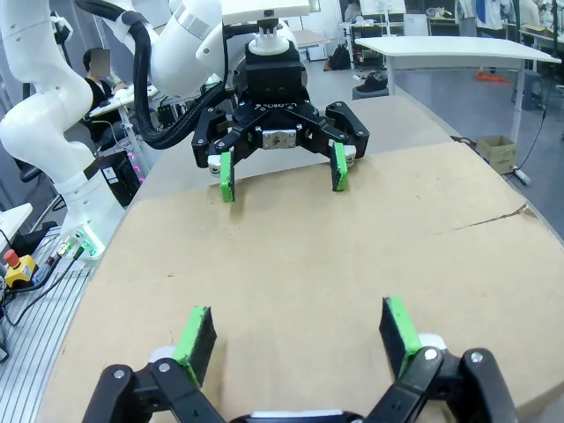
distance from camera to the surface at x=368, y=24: 3.616 m
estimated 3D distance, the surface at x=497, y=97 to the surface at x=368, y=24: 1.938 m
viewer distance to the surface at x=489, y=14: 3.381 m
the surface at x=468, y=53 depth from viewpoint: 1.117 m
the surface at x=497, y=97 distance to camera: 2.947 m
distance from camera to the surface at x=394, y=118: 0.610 m
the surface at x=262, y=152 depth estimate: 0.590 m
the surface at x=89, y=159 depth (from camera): 0.587 m
